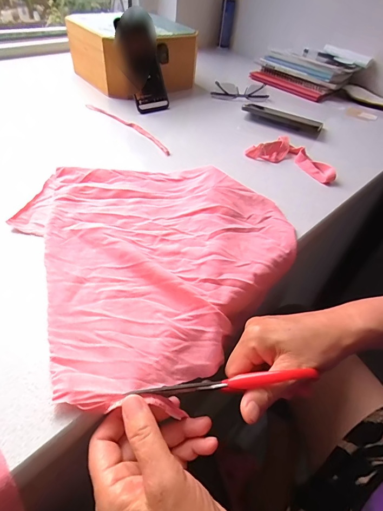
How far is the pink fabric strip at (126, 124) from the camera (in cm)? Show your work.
Edge pixels: (86, 104), (170, 155)
Real span ~ 18.6 cm
Span in the image = sqrt((170 - 86)**2 + (155 - 104)**2) = 98 px
Focal length ~ 310 px
Distance from the camera = focal length * real span / span in the image = 310 * 18.6 / 98 = 58.8 cm
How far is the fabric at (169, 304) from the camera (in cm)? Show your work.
Edge pixels: (10, 225), (292, 227)
Real span ~ 33.6 cm
Span in the image = sqrt((292 - 10)**2 + (227 - 225)**2) = 282 px
Distance from the camera = focal length * real span / span in the image = 310 * 33.6 / 282 = 36.9 cm
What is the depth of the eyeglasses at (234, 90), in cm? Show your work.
Edge pixels: (210, 92), (269, 96)
Real span ~ 14.3 cm
Span in the image = sqrt((269 - 210)**2 + (96 - 92)**2) = 59 px
Distance from the camera = focal length * real span / span in the image = 310 * 14.3 / 59 = 75.1 cm
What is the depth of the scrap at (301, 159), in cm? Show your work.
Edge pixels: (249, 147), (335, 179)
Real span ~ 16.1 cm
Span in the image = sqrt((335 - 249)**2 + (179 - 147)**2) = 92 px
Distance from the camera = focal length * real span / span in the image = 310 * 16.1 / 92 = 54.2 cm
